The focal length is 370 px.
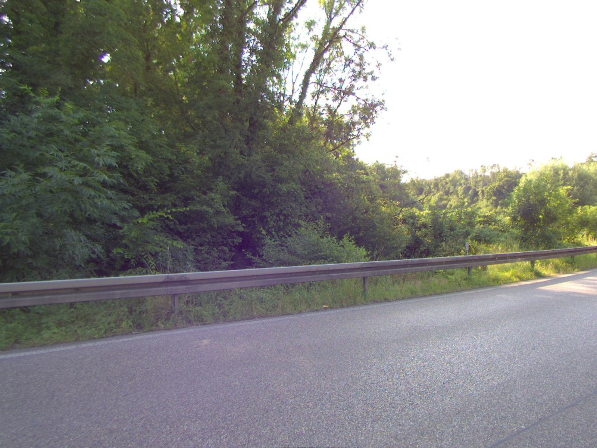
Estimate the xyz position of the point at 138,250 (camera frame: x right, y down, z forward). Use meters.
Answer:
(-3.58, 0.58, 8.35)

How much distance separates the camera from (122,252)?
7.88 metres

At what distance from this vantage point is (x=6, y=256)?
5.60 m

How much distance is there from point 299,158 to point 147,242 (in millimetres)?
7794

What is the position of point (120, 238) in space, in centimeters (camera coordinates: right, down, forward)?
(-427, 34, 898)

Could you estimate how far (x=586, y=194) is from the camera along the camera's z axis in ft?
132

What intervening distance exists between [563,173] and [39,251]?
165 feet

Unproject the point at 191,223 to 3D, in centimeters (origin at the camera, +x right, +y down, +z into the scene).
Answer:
(-331, -3, 1149)

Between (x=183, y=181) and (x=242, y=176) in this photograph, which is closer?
(x=183, y=181)

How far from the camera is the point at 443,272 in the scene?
1005cm

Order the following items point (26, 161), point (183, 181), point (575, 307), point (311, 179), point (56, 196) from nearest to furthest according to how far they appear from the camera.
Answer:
1. point (56, 196)
2. point (575, 307)
3. point (26, 161)
4. point (183, 181)
5. point (311, 179)

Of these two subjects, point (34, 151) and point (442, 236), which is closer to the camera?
point (34, 151)

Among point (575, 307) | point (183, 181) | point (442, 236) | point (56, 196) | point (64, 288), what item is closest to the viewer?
point (64, 288)

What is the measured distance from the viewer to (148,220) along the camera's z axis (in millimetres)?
9313

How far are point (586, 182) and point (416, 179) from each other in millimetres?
33593

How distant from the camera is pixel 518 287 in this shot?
29.9 ft

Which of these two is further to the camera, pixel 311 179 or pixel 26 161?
pixel 311 179

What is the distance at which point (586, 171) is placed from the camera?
41880mm

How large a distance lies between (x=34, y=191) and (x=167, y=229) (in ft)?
17.4

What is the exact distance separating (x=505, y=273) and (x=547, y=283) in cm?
128

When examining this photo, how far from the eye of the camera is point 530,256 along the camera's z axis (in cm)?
1235

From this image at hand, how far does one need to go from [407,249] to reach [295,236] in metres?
12.2

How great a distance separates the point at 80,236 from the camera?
24.6 feet
